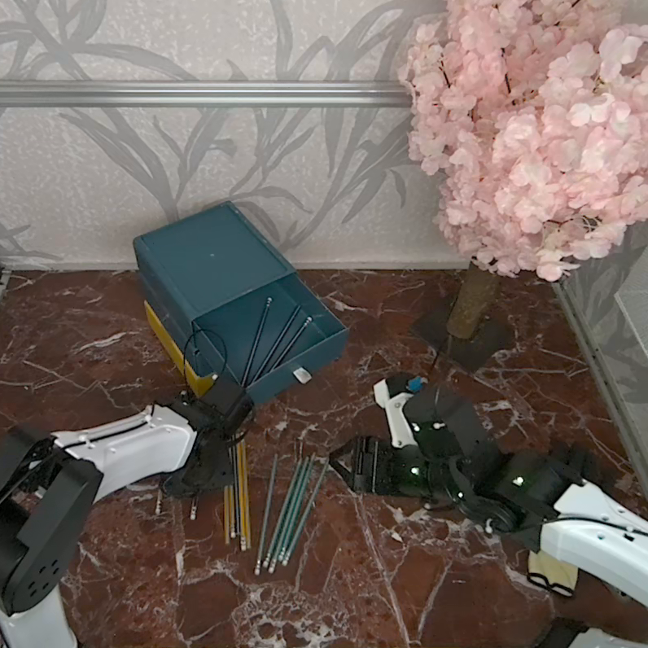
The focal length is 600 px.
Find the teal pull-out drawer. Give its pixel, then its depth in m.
(266, 338), 0.925 m
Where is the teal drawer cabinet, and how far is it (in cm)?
(194, 264), 93.5 cm
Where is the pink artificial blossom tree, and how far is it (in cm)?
(549, 118), 62.2 cm
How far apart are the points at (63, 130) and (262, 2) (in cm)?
39.9
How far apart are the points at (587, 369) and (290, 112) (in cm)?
70.5
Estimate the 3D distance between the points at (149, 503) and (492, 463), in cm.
52.4
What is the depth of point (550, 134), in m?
0.629
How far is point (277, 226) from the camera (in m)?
1.206
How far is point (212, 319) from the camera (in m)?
0.865
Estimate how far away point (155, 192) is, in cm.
113.7
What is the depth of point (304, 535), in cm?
88.5
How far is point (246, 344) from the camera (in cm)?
90.2
